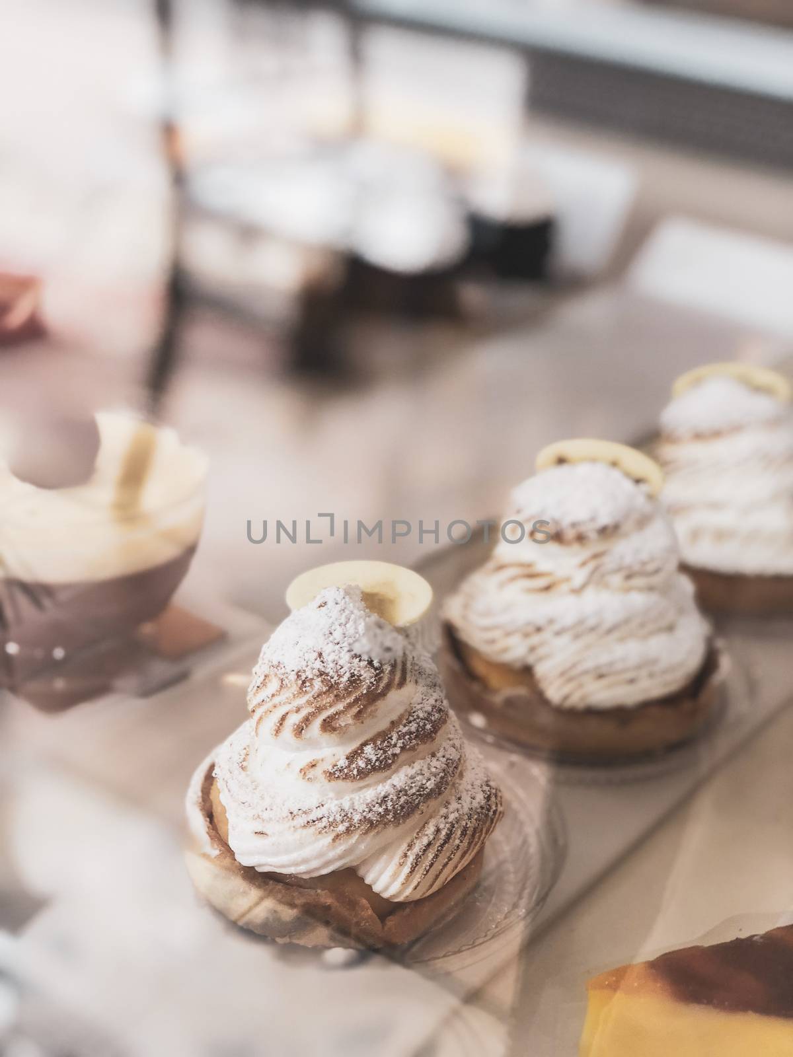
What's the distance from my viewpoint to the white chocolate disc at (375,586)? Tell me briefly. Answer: The estimated depth of the white chocolate disc at (375,586) from the camera is 44 cm.
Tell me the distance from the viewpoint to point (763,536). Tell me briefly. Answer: Point (763,536) has a depth from the camera of 58 cm.
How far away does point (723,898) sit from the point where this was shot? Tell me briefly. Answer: Point (723,898) lies at roughly 45 cm from the camera.
